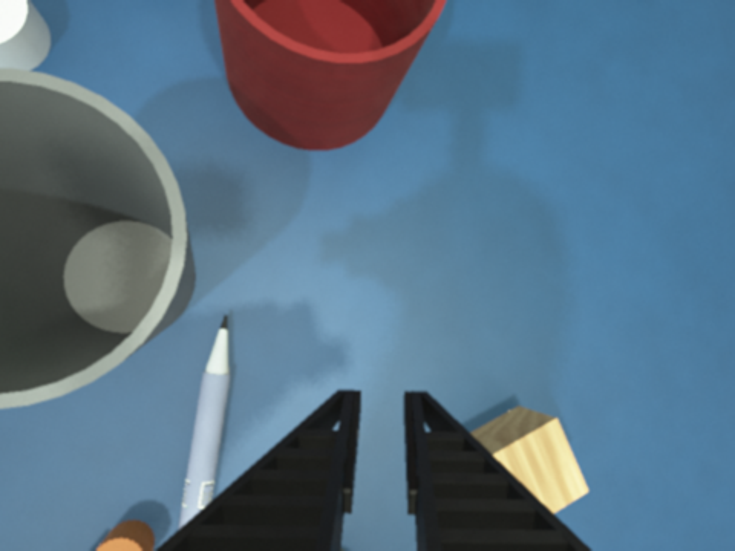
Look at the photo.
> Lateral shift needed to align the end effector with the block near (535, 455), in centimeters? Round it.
6 cm to the right
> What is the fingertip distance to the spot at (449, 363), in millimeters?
137 mm
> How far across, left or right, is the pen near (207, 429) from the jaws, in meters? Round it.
0.07 m to the left
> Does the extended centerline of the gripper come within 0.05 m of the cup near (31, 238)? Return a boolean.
false
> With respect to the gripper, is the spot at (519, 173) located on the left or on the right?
right
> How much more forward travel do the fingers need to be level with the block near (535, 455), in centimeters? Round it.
8 cm
